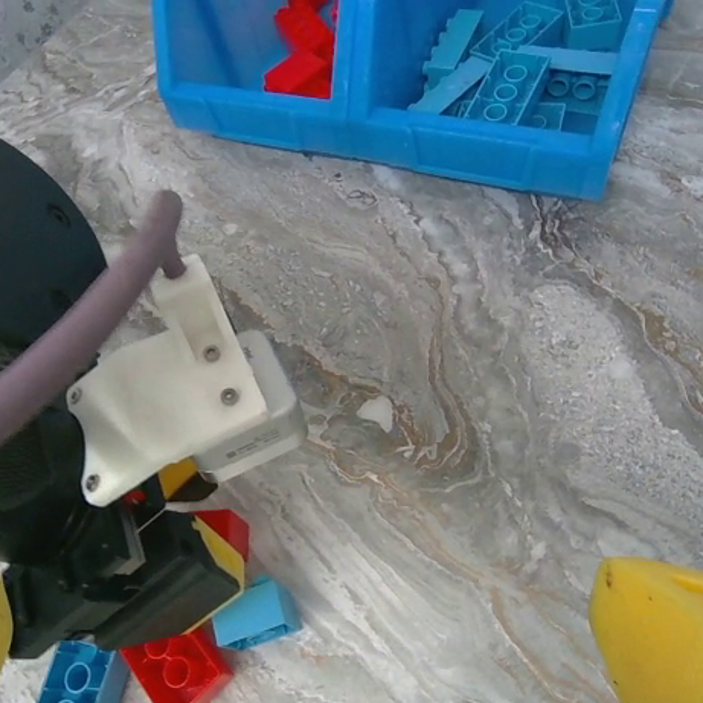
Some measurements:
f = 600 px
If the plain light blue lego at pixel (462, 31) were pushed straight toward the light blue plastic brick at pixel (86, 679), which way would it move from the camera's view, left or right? left
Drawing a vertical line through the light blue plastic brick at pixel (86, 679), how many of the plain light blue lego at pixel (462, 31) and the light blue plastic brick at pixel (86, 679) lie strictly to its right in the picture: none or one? one
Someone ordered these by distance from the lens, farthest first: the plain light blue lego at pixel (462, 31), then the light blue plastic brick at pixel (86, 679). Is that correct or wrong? correct
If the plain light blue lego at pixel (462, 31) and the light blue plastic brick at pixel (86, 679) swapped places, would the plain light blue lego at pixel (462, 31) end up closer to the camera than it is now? yes
